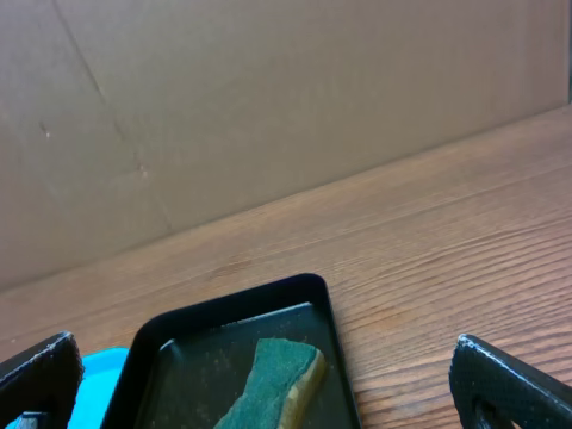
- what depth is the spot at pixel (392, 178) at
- ~22.8 inches
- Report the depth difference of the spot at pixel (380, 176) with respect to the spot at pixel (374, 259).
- ~6.8 inches
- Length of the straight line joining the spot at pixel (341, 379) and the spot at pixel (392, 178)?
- ~14.1 inches
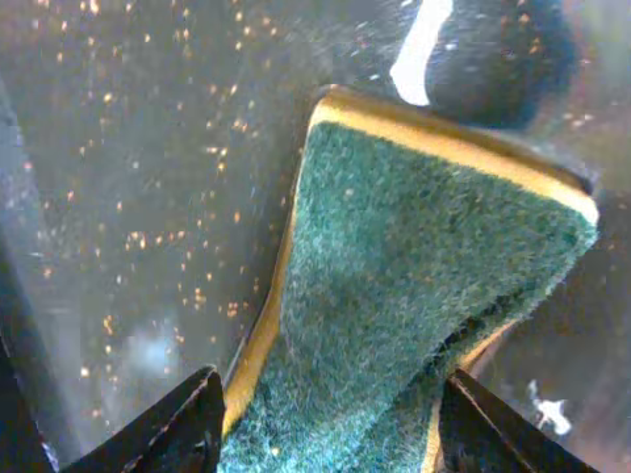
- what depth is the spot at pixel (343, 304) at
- ~3.6 inches
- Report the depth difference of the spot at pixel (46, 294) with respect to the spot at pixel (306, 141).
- ~1.1 inches
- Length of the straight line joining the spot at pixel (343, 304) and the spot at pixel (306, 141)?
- ~1.4 inches
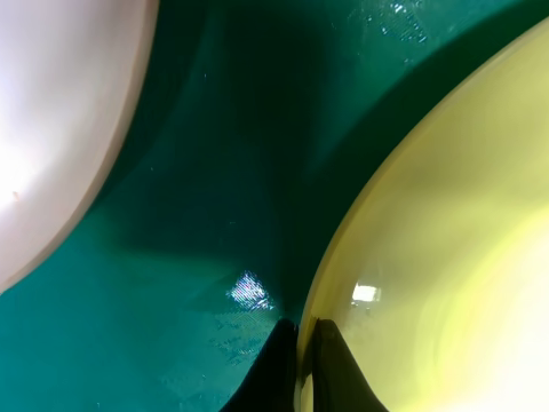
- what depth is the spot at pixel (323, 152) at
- ~3.3 inches
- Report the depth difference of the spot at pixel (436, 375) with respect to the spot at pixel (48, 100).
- ~1.2 inches
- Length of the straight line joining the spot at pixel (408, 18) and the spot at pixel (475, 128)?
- ~1.1 inches
